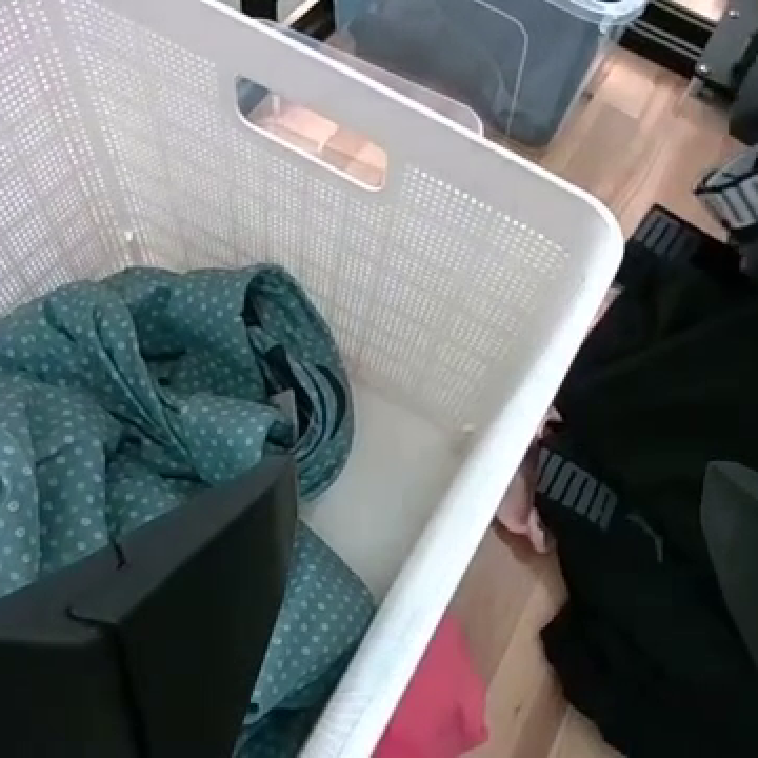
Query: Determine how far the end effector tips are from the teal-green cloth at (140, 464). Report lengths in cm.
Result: roughly 28.9 cm
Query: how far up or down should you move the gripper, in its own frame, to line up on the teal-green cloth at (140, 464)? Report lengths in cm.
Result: down: 10.1 cm
